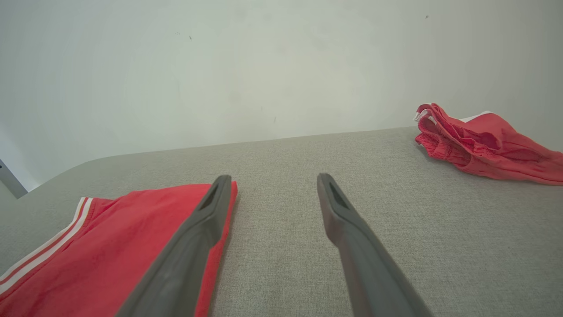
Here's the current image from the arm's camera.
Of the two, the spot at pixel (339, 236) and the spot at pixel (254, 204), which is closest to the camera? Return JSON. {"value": "spot at pixel (339, 236)"}
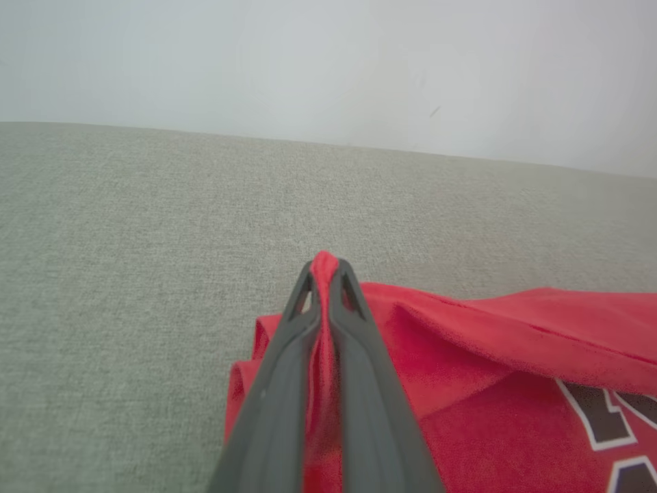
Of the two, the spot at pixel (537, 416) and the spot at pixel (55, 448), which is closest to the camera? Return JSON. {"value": "spot at pixel (55, 448)"}
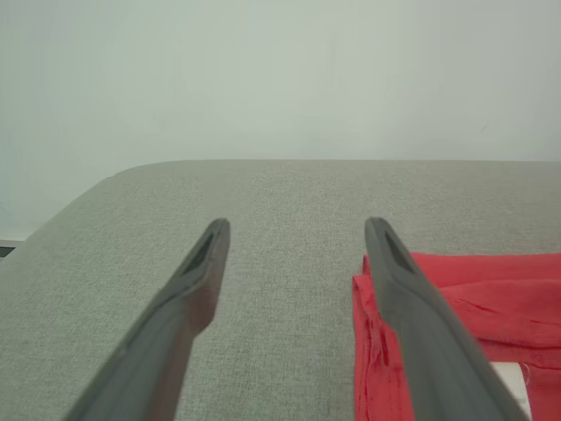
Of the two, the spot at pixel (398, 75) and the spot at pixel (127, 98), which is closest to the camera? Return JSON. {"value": "spot at pixel (398, 75)"}
